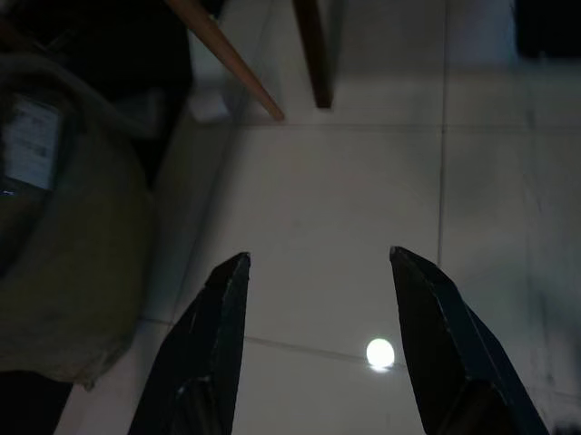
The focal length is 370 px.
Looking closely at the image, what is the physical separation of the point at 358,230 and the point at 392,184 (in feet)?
0.44

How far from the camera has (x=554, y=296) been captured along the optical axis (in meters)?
0.64

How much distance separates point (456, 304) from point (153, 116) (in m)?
1.09

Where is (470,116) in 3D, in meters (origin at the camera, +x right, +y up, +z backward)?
(0.412, 0.229, -0.852)

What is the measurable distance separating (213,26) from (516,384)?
0.75 metres

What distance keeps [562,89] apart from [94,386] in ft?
4.09

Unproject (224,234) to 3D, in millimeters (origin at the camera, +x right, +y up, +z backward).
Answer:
(-161, -45, -875)

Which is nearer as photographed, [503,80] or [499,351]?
[499,351]

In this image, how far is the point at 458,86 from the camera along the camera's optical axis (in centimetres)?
88.9

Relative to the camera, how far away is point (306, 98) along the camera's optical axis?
98.2cm

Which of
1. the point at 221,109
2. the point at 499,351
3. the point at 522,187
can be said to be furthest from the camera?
the point at 221,109

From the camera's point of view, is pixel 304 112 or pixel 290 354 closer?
pixel 290 354

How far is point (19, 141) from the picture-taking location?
0.53 m

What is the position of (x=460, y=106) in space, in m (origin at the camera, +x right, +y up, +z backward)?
(0.395, 0.256, -0.866)

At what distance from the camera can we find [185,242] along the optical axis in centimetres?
89.4

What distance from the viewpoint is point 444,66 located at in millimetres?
922

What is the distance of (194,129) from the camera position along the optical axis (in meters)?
1.03

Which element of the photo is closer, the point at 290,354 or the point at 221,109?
the point at 290,354

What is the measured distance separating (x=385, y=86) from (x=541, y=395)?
727 millimetres

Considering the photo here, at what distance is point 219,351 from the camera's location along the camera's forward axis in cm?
7.4

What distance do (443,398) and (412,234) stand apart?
0.72m

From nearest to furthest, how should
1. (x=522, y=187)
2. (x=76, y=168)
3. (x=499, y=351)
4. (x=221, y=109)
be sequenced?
(x=499, y=351) < (x=76, y=168) < (x=522, y=187) < (x=221, y=109)

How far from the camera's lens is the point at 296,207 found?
2.811 feet
